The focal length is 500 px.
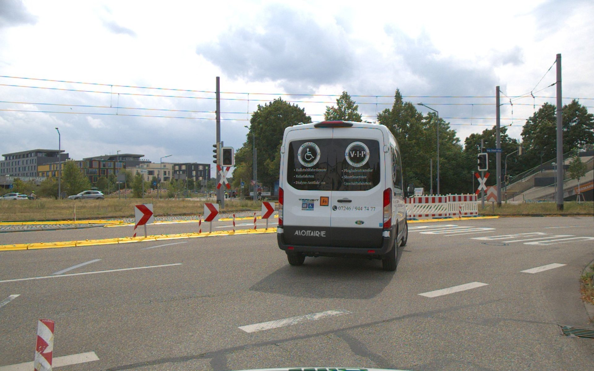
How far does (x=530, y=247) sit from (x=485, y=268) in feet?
13.6

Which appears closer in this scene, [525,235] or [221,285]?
[221,285]

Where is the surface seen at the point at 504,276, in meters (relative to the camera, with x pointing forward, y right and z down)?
(8.29, 3.37, 1.50)

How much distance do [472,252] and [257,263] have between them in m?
5.04

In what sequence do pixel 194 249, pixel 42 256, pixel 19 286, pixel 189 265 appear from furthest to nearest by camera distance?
pixel 194 249, pixel 42 256, pixel 189 265, pixel 19 286

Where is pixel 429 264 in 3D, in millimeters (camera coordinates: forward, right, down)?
(9465, 2425, 1487)

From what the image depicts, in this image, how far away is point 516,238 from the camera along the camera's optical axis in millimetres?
14511

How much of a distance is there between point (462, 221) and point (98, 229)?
13966 millimetres

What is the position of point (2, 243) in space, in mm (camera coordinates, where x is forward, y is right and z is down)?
(12052, -7223, 1405)

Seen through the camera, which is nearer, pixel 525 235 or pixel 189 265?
pixel 189 265

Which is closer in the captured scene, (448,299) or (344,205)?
(448,299)

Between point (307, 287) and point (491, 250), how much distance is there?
19.8 ft

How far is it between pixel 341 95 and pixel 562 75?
123 ft

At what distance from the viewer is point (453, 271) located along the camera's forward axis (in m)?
8.85

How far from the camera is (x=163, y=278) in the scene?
7856 millimetres

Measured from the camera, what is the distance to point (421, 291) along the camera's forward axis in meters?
7.21

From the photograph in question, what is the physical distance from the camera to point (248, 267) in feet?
29.1

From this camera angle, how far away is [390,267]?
341 inches

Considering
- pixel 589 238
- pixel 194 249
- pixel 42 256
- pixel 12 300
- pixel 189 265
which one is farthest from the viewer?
pixel 589 238

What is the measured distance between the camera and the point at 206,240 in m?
12.8

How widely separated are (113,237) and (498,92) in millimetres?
31945

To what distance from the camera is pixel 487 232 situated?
16302 mm

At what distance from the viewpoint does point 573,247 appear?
12.4 m
